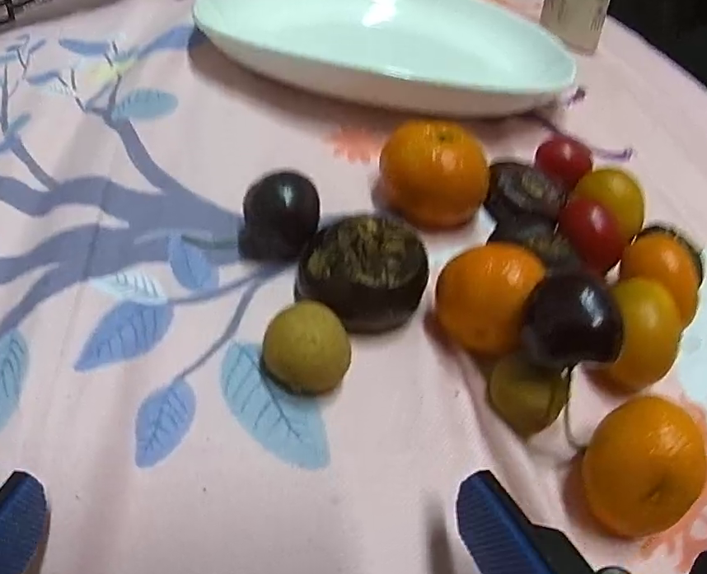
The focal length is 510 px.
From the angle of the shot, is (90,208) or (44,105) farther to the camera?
(44,105)

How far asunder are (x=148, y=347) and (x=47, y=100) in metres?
0.200

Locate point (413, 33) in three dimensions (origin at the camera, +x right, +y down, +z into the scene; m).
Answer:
(0.054, -0.195, 0.357)

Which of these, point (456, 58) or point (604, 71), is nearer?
point (456, 58)

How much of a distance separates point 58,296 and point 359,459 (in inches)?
4.51

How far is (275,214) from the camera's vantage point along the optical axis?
0.549 ft

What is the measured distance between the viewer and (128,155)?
0.692 feet

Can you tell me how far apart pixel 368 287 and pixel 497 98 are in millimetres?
141

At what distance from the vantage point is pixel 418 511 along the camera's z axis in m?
0.128

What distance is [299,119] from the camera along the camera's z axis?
24.9cm

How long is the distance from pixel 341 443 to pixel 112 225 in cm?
12.1

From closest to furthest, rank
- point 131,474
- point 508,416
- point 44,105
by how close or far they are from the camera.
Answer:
point 131,474 < point 508,416 < point 44,105

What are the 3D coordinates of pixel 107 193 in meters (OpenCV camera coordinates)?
(-0.101, -0.041, 0.192)

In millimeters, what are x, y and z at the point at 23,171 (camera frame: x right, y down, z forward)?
(-154, -59, 200)

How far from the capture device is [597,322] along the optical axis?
12.2 cm

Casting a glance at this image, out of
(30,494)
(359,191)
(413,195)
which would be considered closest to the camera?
(30,494)

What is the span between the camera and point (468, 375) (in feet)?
0.527

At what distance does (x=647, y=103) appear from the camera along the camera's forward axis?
14.71 inches

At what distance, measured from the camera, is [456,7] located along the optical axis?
38.4cm

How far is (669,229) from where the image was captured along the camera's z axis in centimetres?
21.2

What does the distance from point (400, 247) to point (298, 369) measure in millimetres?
51

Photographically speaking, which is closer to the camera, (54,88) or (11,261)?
(11,261)

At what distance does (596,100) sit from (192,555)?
1.289 feet
